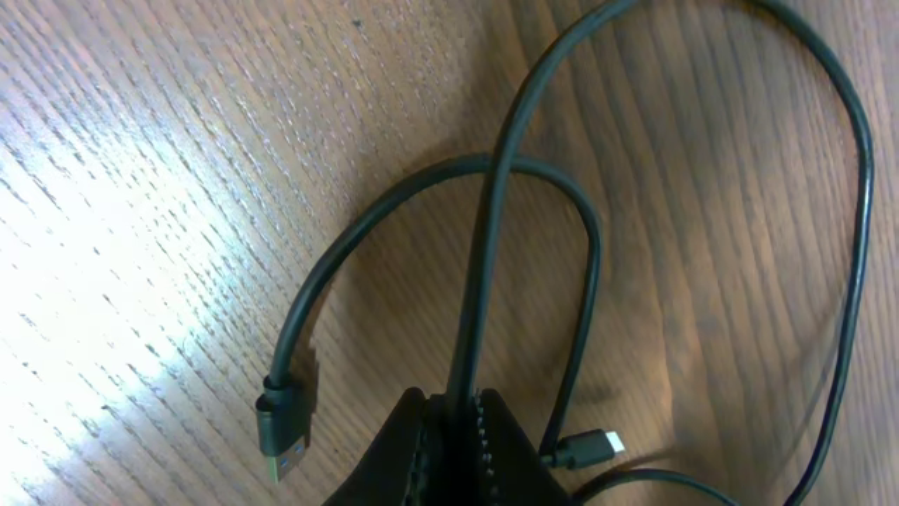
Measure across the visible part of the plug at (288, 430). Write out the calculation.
Real size: about 1.5 cm
Edges: (259, 430), (308, 430)
Size in the image = 308 - 259 = 49 px
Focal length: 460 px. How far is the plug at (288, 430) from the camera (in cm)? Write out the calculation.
Depth = focal length * real size / size in the image = 460 * 1.5 / 49 = 14.1 cm
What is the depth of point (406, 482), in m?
0.060
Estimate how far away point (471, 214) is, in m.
0.143
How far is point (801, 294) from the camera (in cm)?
19.6
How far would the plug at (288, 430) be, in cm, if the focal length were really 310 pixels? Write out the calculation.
Depth = focal length * real size / size in the image = 310 * 1.5 / 49 = 9.5 cm
